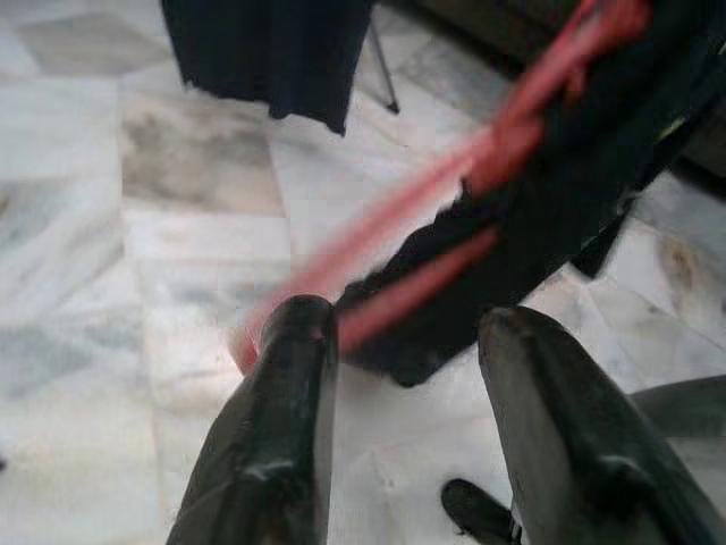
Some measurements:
What's the z-distance of the surface at (211,156) from the camera? Roughly is fine. Answer: I'd estimate 102 centimetres.
Determine the distance from the surface at (102,219) to the surface at (254,218). Roughly is fine. Answer: Somewhere around 29 centimetres.
Report the depth value at the surface at (330,77). Roughly is fine. Answer: Roughly 91 centimetres.
Does the surface at (203,221) sit beyond the 200 centimetres mark from the camera? Answer: no
quick check: the surface at (538,70) or the surface at (102,219) closer to cam? Answer: The surface at (538,70) is closest.
I'd like the distance from the camera to the surface at (254,218). Roughly is fine. Answer: The camera is 95 centimetres from the surface at (254,218).
The surface at (330,77) is how far from the surface at (203,221)? Roughly is fine. Answer: Best guess: 38 centimetres.
How far does the camera sit from the surface at (76,189)? Roughly is fine. Answer: Somewhere near 91 centimetres.
